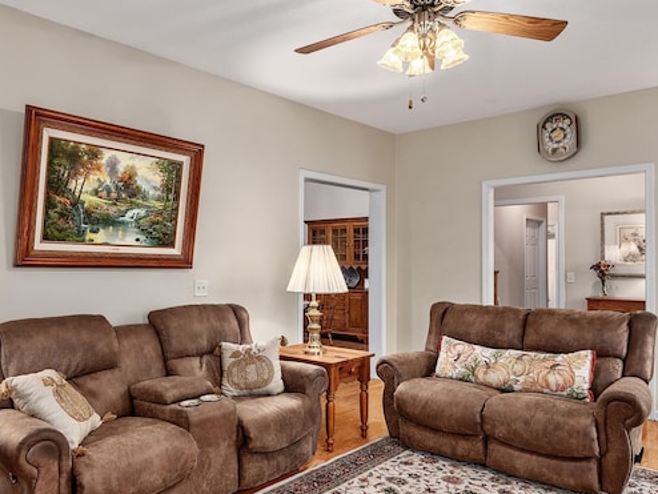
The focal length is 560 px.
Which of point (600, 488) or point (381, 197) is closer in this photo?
point (600, 488)

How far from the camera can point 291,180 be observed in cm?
472

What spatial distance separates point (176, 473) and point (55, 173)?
1769 millimetres

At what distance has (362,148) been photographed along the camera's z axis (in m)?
5.55

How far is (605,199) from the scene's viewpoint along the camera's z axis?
269 inches

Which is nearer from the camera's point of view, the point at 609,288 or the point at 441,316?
the point at 441,316

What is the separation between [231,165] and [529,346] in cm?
246

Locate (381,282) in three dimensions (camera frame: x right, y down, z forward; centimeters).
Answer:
(54, 38, 585)

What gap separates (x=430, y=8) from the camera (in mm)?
2517

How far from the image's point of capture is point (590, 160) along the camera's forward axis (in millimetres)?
4881

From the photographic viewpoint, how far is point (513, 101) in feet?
16.1

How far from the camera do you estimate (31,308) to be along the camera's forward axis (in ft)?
9.92

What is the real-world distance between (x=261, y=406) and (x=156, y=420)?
1.93 ft

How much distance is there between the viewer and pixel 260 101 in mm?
4446

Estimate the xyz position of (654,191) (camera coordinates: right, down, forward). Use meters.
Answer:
(2.56, -0.44, 4.59)

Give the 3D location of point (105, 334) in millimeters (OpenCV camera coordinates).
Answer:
(-1243, 489, 3022)

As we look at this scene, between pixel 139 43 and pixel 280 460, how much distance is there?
2.68 m

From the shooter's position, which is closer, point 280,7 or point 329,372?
point 280,7

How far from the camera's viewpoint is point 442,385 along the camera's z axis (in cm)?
359

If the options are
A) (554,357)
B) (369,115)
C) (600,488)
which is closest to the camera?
(600,488)

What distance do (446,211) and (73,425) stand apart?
13.8 feet

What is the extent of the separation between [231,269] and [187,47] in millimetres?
1595

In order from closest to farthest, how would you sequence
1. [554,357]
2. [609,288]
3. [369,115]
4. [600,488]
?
[600,488]
[554,357]
[369,115]
[609,288]
